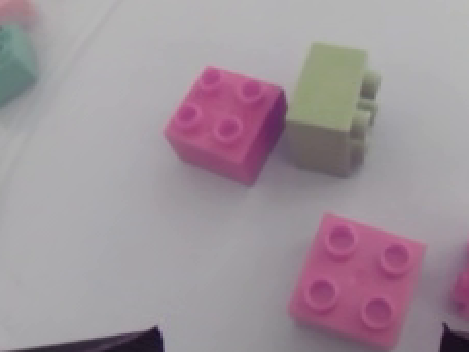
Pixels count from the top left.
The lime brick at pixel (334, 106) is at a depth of 5.3 inches.
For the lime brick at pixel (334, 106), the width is 1.0 inches.
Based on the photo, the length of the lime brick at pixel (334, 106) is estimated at 1.6 inches.
